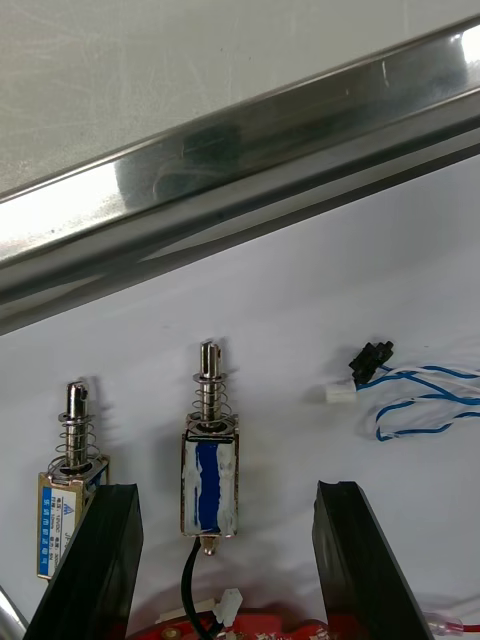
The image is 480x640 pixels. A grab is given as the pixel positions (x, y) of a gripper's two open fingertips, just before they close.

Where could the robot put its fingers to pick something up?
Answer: [[144, 462], [274, 459]]

